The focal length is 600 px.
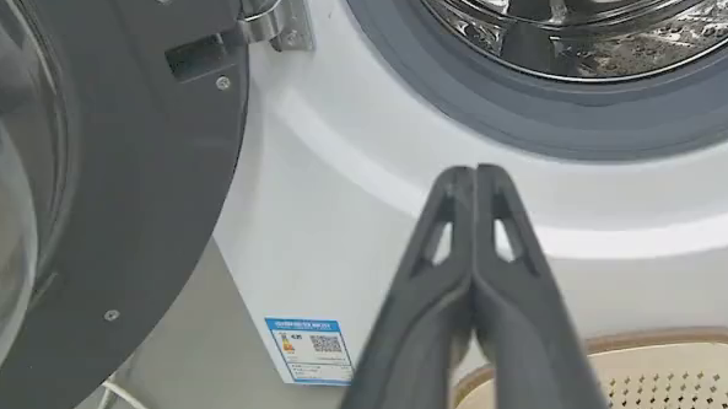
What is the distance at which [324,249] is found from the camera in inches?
19.58

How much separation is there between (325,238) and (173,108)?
182 millimetres

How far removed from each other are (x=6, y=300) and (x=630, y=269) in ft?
1.244

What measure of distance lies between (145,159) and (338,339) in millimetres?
297

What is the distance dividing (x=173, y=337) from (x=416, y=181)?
45.8 centimetres

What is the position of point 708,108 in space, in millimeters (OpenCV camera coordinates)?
(223, -61, 352)

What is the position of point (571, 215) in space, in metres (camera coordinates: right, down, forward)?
(0.155, 0.010, 0.437)

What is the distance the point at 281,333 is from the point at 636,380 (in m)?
0.324

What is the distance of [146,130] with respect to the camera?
1.111 feet

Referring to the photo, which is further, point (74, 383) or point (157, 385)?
point (157, 385)

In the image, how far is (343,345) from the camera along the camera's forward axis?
589 mm

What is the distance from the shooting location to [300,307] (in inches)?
22.07

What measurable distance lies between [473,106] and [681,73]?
0.168m

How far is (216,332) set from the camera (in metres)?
0.772

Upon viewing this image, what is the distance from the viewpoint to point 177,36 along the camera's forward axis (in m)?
0.320

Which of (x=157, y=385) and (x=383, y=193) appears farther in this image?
(x=157, y=385)

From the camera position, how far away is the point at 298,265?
520 mm

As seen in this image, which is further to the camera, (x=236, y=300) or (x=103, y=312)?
(x=236, y=300)

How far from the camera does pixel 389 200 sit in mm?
447

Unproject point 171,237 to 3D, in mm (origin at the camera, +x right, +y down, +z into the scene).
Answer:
(-111, 18, 383)

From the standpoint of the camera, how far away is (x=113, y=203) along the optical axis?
35.1 centimetres
